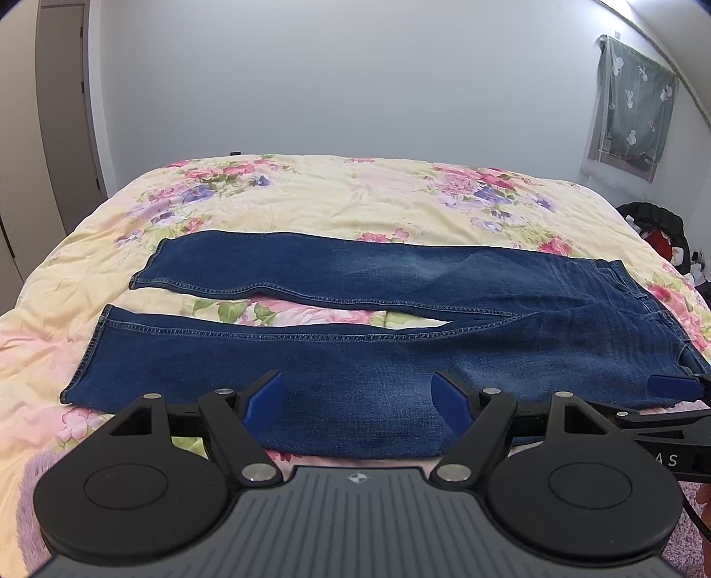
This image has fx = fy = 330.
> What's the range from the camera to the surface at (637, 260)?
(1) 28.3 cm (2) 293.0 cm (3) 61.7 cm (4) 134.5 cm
3
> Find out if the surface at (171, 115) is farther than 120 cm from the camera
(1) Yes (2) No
1
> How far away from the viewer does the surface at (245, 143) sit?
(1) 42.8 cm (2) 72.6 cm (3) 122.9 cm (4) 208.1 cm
4
